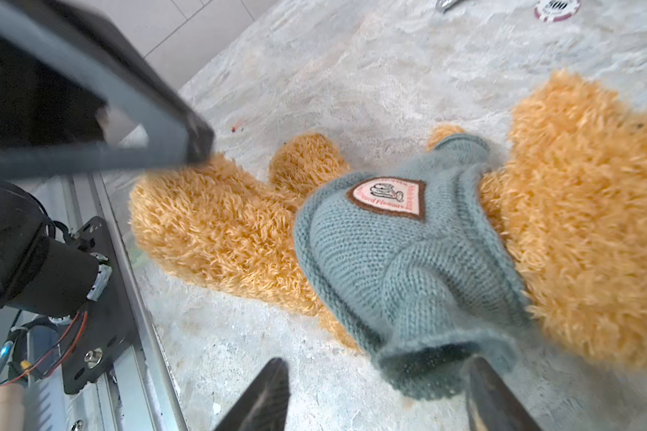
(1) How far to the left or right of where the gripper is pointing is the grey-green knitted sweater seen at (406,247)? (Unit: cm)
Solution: 1.6 centimetres right
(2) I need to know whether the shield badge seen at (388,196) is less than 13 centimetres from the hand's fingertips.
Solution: yes
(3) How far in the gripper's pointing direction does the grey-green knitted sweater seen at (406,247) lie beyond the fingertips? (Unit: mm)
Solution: about 47 millimetres
